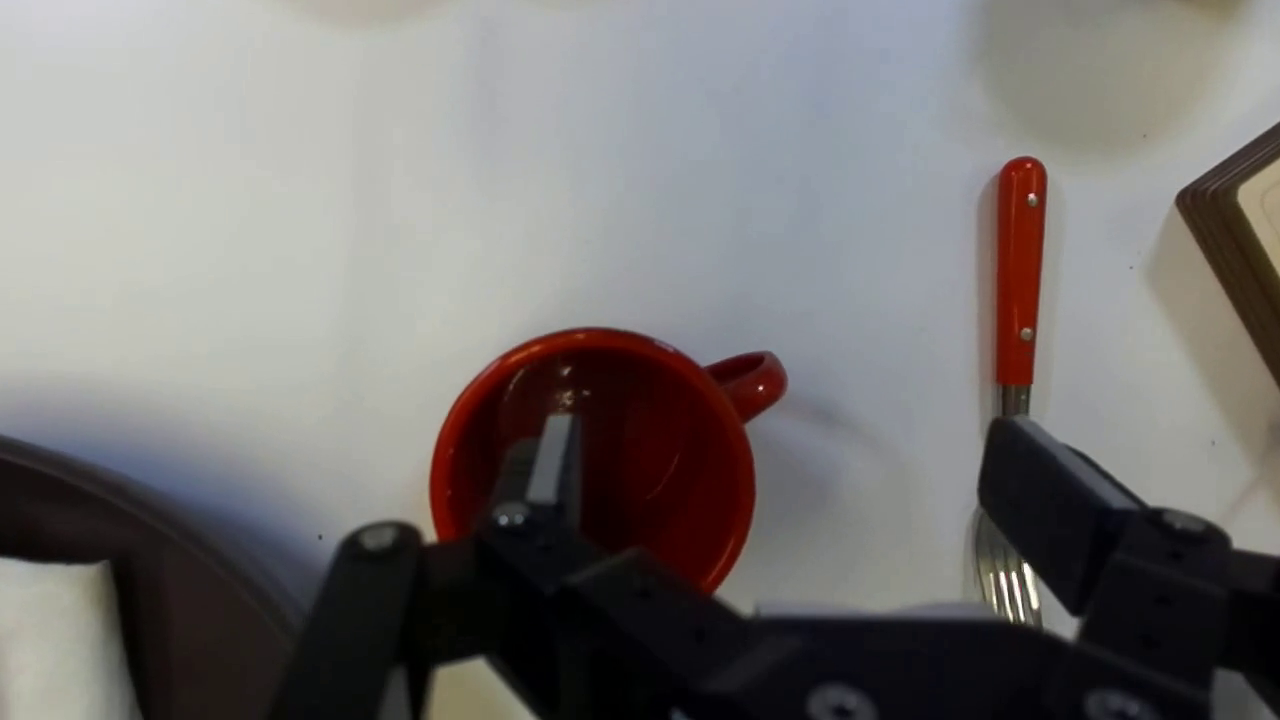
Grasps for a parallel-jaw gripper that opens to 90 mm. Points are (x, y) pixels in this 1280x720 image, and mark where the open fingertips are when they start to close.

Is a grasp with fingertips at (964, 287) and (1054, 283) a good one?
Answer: Yes

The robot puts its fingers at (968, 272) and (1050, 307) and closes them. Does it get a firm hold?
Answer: Yes

